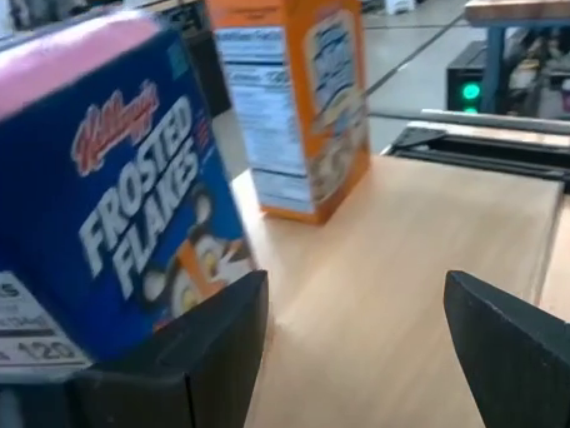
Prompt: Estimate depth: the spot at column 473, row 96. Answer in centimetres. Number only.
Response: 181.9

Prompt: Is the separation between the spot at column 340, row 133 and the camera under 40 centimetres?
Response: Yes

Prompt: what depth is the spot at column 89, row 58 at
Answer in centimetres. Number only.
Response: 9.8

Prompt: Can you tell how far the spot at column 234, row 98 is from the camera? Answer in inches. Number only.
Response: 7.9

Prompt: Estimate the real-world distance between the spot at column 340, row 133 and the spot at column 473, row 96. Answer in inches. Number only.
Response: 74.1

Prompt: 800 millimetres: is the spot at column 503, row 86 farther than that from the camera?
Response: Yes

